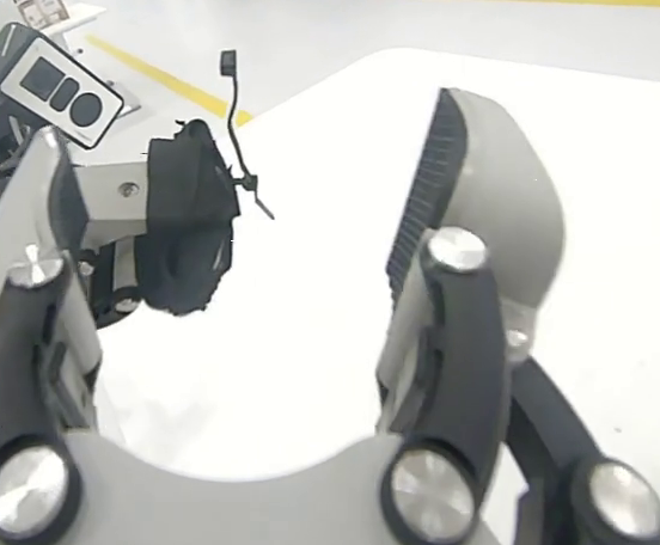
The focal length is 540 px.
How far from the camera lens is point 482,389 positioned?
0.081 meters

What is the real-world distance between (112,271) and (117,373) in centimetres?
29.7

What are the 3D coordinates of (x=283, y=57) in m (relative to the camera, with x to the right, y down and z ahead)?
(-0.244, -1.163, 2.738)

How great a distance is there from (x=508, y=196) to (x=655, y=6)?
255.3 centimetres

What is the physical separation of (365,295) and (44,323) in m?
0.378

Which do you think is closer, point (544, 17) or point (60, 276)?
point (60, 276)

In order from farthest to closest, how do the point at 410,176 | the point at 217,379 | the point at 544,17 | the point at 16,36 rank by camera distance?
1. the point at 544,17
2. the point at 410,176
3. the point at 217,379
4. the point at 16,36

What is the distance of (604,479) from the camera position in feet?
0.281

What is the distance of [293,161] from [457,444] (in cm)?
57.0

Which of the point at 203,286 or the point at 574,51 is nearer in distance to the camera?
the point at 203,286

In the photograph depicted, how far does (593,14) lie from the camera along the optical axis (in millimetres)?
2177

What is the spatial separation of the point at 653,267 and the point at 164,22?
4327 millimetres

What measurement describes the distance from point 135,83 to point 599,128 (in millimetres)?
3088

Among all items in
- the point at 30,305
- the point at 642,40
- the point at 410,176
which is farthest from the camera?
the point at 642,40

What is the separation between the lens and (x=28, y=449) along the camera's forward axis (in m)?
0.064

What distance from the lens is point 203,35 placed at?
11.167ft

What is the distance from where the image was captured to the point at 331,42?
2716mm

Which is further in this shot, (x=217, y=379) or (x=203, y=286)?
(x=217, y=379)

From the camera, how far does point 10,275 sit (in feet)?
0.267

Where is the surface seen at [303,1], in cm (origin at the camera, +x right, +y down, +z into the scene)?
(-16.6, -185.5, 337.9)

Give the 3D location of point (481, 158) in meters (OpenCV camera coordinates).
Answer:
(0.025, -0.020, 0.095)

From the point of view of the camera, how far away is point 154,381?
17.06 inches

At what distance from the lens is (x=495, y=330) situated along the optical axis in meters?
0.085
